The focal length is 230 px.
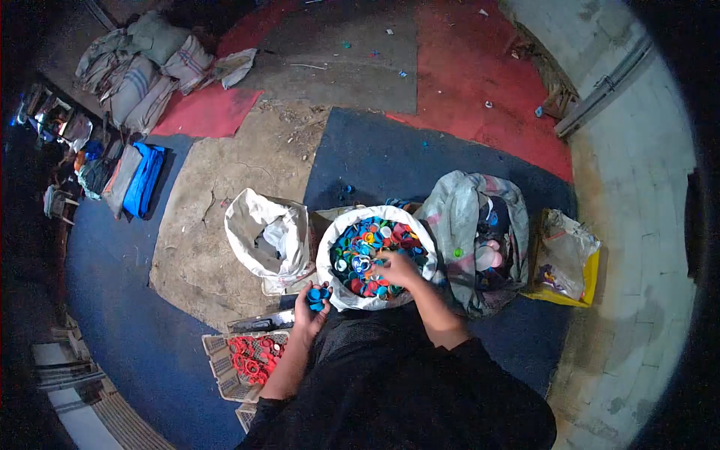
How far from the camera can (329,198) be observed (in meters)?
1.503

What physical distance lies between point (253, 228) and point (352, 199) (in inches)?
30.78

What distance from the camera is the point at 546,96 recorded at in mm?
1596

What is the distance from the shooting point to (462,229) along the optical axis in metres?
0.745

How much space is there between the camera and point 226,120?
159.3cm

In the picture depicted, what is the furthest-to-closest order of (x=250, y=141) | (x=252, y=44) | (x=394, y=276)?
(x=252, y=44) → (x=250, y=141) → (x=394, y=276)

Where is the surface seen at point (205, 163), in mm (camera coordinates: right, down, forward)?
(-1191, -512, 1536)

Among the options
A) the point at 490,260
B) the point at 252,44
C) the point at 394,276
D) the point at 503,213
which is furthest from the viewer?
the point at 252,44

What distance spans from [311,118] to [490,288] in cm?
159.7

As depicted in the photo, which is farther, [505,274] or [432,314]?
[505,274]

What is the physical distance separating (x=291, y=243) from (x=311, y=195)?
2.689 ft

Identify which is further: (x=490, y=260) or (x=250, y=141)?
(x=250, y=141)

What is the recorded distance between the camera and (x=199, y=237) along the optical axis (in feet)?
4.865

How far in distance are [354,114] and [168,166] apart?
1.675 meters

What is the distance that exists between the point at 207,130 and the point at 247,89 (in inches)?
20.70

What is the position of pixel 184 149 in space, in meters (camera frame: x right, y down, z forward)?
(-1.453, -0.664, 1.515)

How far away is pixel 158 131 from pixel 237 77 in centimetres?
100.2

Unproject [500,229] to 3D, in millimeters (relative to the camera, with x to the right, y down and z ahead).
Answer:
(611, 12, 806)

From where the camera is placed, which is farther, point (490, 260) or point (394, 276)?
point (490, 260)

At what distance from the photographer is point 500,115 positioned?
161.8cm

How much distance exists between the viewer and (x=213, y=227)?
151.5 cm

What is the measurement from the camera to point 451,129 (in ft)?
5.122

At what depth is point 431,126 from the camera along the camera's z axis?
62.70 inches
